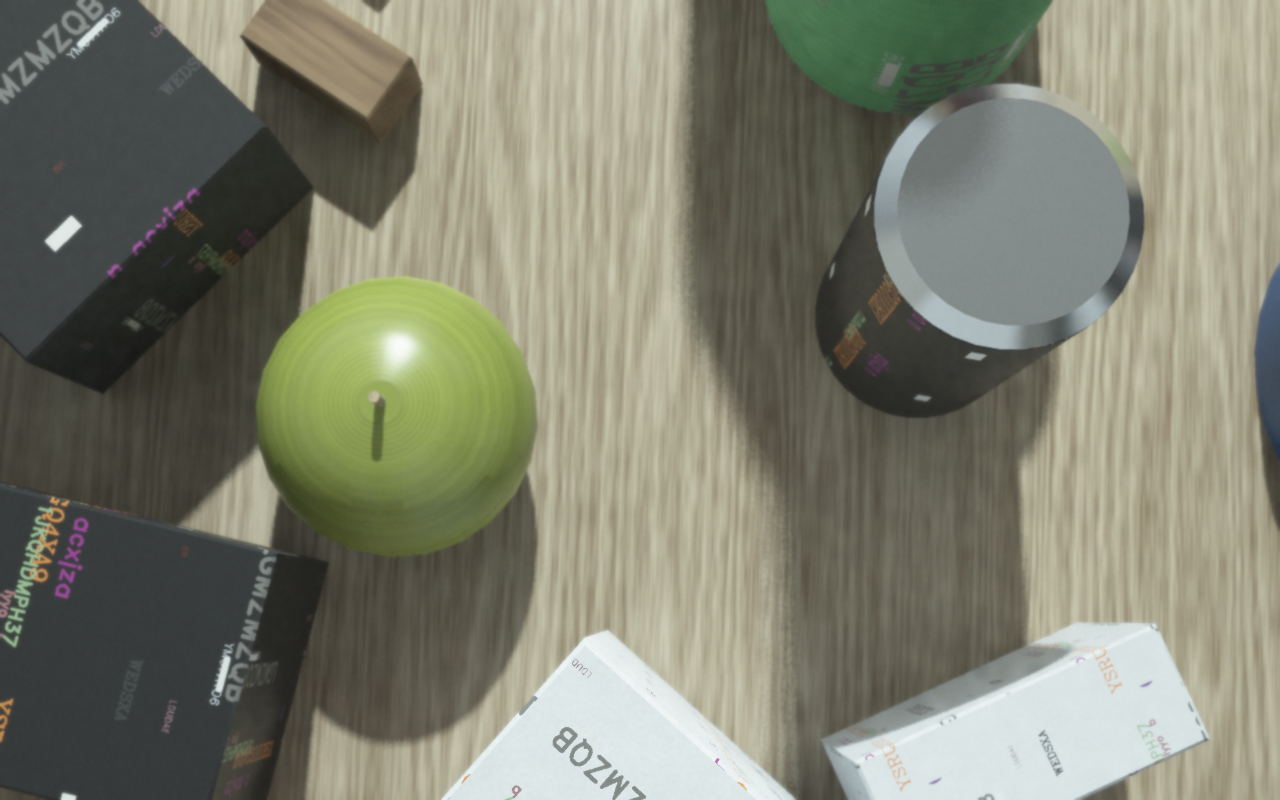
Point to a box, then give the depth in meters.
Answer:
[1029,723], 0.408 meters

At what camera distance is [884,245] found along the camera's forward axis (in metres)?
0.364

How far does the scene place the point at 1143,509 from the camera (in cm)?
48.9

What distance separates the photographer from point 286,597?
44.0 cm

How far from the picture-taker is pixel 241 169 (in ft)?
1.458

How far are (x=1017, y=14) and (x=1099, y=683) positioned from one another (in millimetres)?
152

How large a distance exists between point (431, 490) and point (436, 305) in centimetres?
4.4

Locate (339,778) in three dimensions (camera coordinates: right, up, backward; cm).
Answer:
(-7.7, -9.7, -48.1)

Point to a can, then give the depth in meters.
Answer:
(978, 249), 0.361 meters

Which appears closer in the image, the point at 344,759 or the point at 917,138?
the point at 917,138

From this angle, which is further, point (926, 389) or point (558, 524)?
point (558, 524)

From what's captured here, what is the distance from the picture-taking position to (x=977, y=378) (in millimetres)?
406

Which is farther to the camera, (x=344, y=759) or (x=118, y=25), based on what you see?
(x=344, y=759)

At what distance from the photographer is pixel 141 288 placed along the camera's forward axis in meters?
0.453

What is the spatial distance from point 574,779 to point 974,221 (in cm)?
14.2

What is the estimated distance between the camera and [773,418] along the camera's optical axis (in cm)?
49.2

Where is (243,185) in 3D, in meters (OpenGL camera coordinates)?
(-0.096, 0.052, -0.454)

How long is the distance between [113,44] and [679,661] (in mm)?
207

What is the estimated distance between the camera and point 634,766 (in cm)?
28.5
